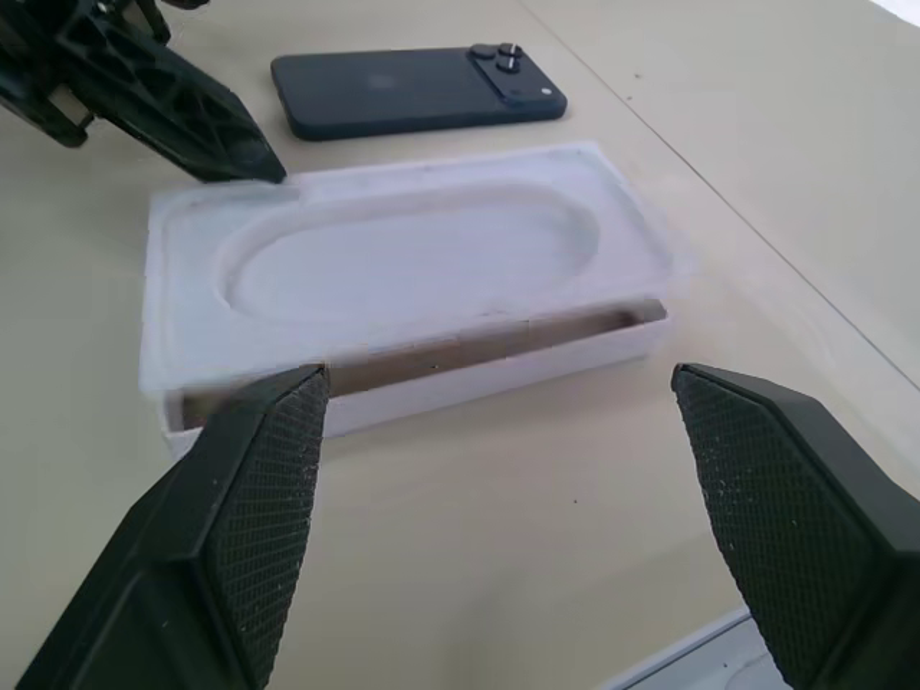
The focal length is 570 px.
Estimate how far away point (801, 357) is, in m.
0.233
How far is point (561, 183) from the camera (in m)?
0.225
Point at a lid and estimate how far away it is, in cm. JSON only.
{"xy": [321, 266], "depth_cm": 19.1}
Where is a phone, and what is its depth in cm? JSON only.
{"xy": [381, 92], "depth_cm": 32.0}
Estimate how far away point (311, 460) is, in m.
0.090
